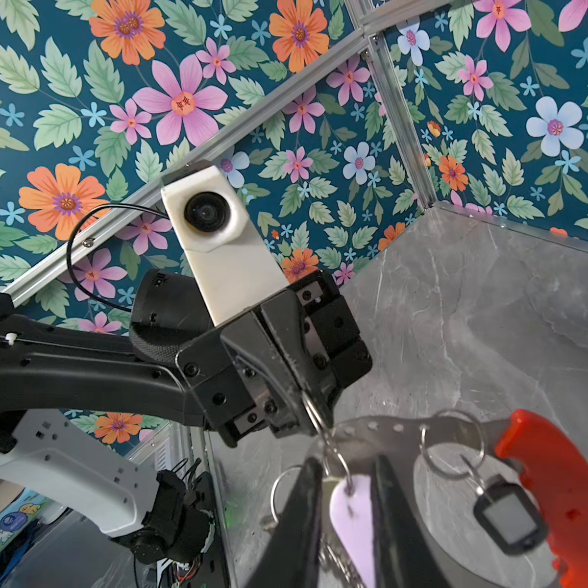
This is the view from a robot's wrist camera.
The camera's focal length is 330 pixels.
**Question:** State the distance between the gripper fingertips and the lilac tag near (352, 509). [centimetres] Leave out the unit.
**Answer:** 1.4

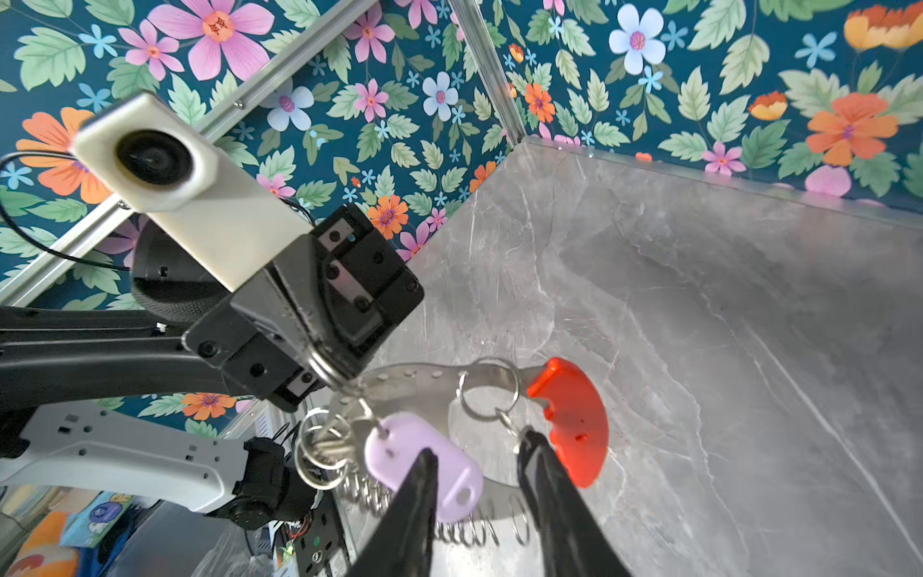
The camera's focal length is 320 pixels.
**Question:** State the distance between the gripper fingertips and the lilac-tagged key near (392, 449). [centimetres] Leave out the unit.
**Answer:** 3.8

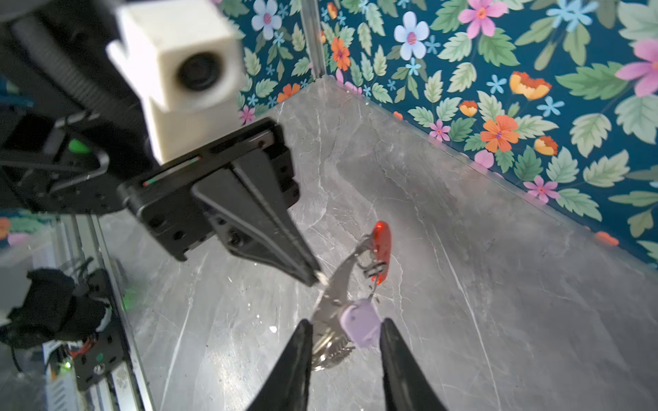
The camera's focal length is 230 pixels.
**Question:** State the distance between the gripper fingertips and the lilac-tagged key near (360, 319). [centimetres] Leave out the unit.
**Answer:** 1.4

